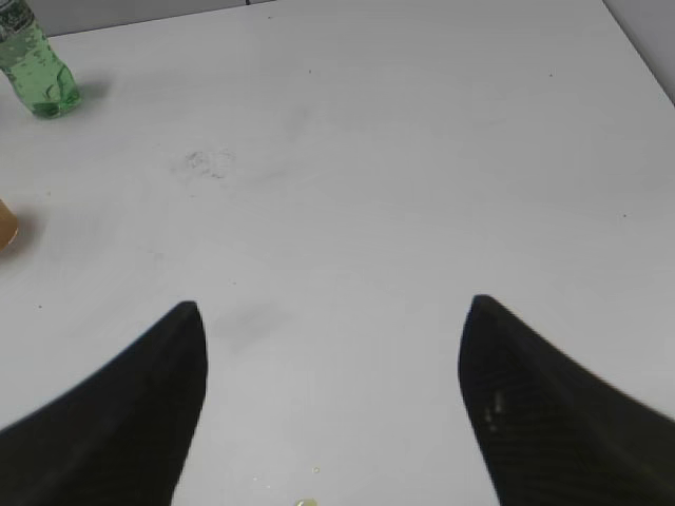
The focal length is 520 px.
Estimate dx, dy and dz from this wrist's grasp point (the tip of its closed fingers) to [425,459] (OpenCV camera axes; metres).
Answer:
(0.052, 0.107, 0.186)

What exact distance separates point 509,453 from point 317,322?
278 mm

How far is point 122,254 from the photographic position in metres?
0.433

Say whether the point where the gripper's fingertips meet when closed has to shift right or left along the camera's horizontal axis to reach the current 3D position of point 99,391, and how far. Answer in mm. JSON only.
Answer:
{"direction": "left", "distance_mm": 35}

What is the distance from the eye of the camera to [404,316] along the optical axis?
363mm

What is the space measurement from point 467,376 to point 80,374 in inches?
13.36

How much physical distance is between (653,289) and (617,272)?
0.024m

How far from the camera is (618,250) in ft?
1.219

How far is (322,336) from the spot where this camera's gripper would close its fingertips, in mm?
246

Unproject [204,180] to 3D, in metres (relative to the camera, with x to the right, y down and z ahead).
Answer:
(-0.124, -0.048, 0.472)

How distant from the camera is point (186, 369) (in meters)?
0.102

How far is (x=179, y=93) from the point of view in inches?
22.06

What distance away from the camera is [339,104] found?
1.677 feet

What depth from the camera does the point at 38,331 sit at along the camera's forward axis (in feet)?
1.311

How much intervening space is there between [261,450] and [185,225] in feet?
0.668

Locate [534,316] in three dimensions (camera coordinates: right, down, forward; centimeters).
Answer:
(13.1, 5.6, 35.0)

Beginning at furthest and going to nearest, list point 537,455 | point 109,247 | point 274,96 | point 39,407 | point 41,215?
point 274,96 → point 41,215 → point 109,247 → point 39,407 → point 537,455

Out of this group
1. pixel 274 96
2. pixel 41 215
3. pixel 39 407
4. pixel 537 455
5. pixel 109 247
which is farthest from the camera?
pixel 274 96

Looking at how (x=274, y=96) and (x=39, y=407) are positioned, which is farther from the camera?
(x=274, y=96)

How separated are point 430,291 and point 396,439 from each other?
10.5 cm

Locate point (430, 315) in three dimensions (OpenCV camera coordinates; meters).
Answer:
(0.063, 0.057, 0.361)

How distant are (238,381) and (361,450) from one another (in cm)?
9.5

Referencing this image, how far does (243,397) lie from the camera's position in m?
0.345

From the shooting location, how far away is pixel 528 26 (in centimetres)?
54.1

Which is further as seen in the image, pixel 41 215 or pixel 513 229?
pixel 41 215

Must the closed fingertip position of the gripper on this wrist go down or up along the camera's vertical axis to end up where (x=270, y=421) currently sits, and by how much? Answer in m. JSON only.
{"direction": "down", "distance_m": 0.095}
